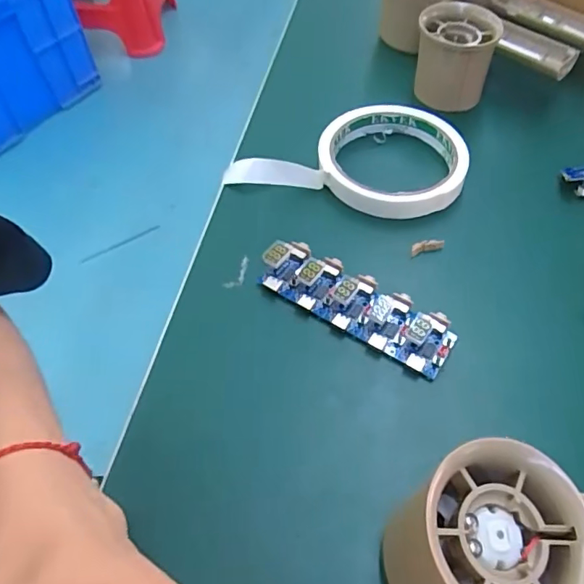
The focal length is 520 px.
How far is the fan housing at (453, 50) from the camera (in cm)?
37.6
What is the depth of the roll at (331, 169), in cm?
33.4
